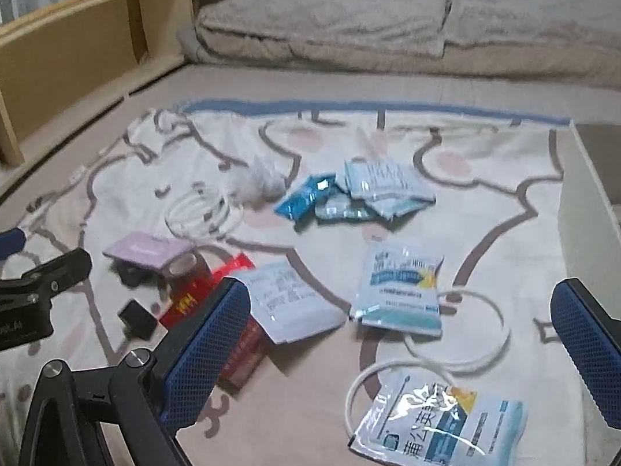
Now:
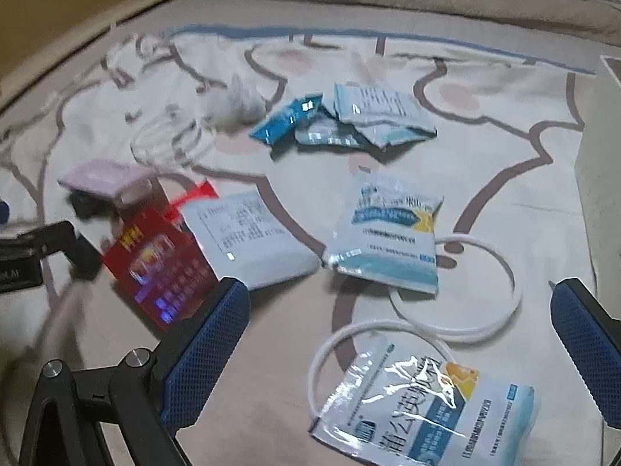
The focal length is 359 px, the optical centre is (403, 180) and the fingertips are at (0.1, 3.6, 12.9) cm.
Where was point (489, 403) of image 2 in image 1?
[485, 415]
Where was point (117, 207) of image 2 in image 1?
[165, 276]
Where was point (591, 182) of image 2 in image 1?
[568, 232]
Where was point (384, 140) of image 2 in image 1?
[391, 212]
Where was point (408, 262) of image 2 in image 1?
[417, 313]
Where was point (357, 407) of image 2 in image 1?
[384, 424]
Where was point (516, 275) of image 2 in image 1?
[505, 316]
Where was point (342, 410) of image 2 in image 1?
[372, 428]
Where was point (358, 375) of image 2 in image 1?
[383, 401]
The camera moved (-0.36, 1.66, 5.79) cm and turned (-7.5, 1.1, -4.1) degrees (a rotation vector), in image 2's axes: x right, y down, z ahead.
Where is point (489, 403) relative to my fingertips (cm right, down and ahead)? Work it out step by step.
Same point in image 1: (485, 415)
Lens distortion: too large to triangulate
Depth by eye: about 14.5 cm
Right of the camera: about 4.1 cm
Down from the camera: about 10.7 cm
Offset = (right, down, depth) - fingertips = (4.1, 10.7, 14.5) - (0.1, 3.6, 12.9) = (4.0, 7.1, 1.6) cm
If I closed now, would that point be between the fingertips? no
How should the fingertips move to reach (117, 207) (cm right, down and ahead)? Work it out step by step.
Same point in image 1: (165, 276)
Lens distortion: too large to triangulate
Depth by eye: about 20.3 cm
Right of the camera: about -21.2 cm
Down from the camera: about 2.0 cm
Offset = (right, down, depth) - fingertips = (-21.2, 2.0, 20.3) - (0.1, 3.6, 12.9) = (-21.3, -1.6, 7.4) cm
If I closed now, would that point be between the fingertips? no
